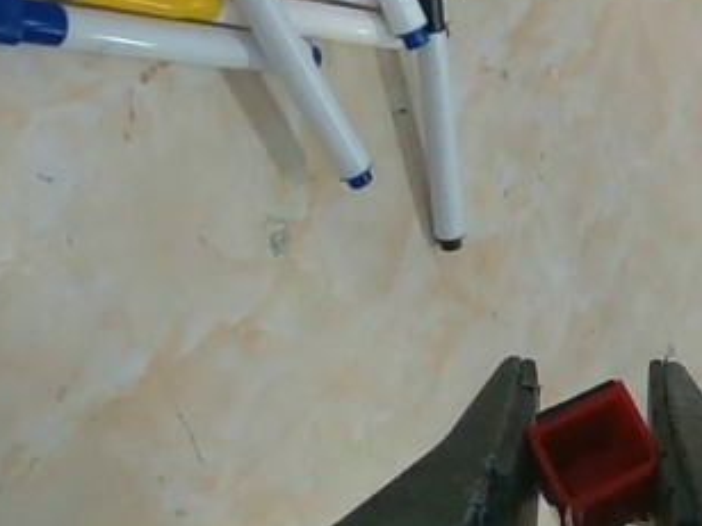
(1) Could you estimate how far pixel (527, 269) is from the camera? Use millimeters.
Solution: 359 millimeters
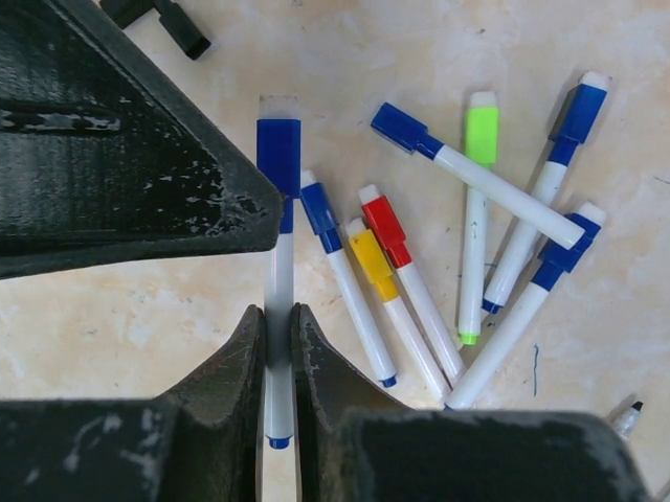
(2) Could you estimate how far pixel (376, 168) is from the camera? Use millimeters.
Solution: 221 millimeters
